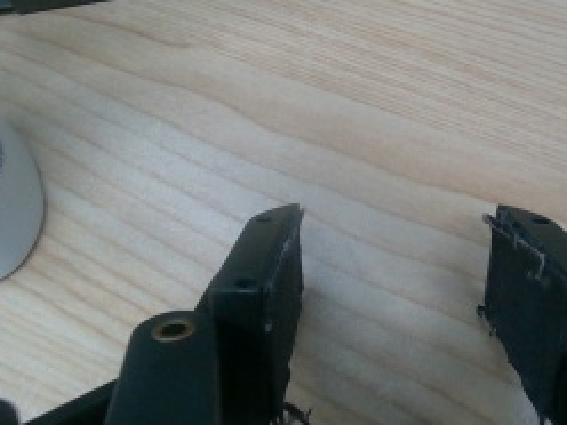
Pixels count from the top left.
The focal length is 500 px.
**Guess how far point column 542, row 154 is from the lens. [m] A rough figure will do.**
around 0.12 meters

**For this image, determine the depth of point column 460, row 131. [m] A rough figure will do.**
around 0.13 meters

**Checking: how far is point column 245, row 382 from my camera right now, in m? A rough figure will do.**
around 0.07 meters

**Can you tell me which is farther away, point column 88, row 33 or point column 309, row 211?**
point column 88, row 33

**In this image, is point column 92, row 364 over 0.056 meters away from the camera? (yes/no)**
yes

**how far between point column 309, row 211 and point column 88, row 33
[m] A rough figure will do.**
around 0.10 meters

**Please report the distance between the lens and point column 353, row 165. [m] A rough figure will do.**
around 0.13 meters

